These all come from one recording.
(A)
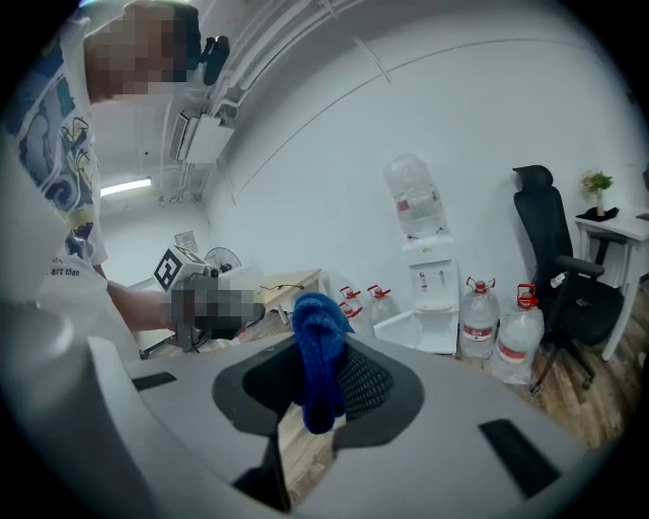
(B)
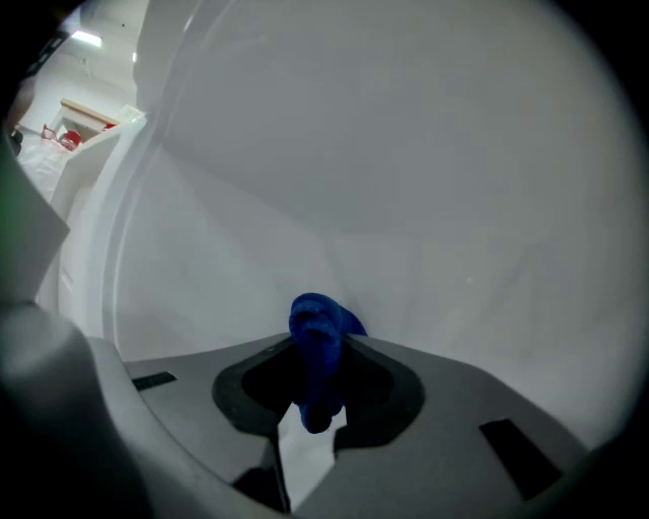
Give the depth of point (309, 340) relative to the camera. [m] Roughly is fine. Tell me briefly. I'd estimate 0.1 m.
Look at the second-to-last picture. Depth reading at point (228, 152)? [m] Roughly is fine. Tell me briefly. I'd say 2.1 m.
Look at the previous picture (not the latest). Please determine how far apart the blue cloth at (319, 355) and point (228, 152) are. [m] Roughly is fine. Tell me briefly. Around 3.2 m.
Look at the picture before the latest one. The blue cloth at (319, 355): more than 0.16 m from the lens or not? no
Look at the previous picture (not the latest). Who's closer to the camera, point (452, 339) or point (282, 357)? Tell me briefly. Point (282, 357) is in front.
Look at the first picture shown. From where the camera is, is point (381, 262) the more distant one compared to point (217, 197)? no
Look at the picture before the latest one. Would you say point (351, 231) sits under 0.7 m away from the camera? no
